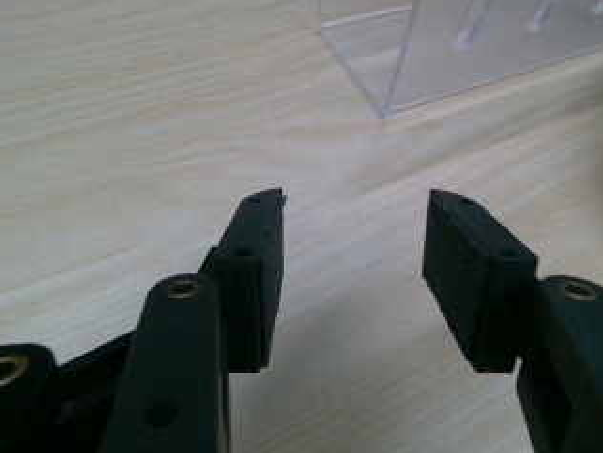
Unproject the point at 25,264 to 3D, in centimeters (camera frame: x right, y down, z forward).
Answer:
(-8.6, 1.2, 13.5)

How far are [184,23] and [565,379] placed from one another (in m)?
0.21

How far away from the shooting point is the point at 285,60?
191mm

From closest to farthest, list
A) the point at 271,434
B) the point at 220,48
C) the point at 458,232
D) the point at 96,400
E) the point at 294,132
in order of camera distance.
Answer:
the point at 96,400
the point at 458,232
the point at 271,434
the point at 294,132
the point at 220,48

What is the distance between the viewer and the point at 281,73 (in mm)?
186

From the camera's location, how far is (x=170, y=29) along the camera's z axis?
7.75 inches

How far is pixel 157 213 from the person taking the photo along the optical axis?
146mm

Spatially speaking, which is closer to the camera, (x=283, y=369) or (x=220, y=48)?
(x=283, y=369)

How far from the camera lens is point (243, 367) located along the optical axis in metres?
0.08

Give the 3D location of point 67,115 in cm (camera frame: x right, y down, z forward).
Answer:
(-9.1, -4.3, 16.7)

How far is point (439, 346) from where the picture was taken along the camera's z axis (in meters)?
0.13

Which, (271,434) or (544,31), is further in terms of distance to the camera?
(544,31)

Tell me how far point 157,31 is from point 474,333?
18.9cm

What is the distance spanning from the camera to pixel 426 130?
6.80 inches

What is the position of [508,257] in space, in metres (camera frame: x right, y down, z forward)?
(0.039, 0.006, 0.076)

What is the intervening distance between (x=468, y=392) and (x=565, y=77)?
16.6 centimetres

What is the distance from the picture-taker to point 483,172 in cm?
16.3

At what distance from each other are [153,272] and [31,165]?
0.212 feet

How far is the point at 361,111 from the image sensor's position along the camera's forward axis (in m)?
0.18

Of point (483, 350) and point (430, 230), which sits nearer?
point (483, 350)

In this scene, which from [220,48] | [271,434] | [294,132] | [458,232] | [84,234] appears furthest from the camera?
[220,48]

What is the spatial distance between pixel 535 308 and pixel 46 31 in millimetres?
221

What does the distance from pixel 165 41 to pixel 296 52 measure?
60 mm
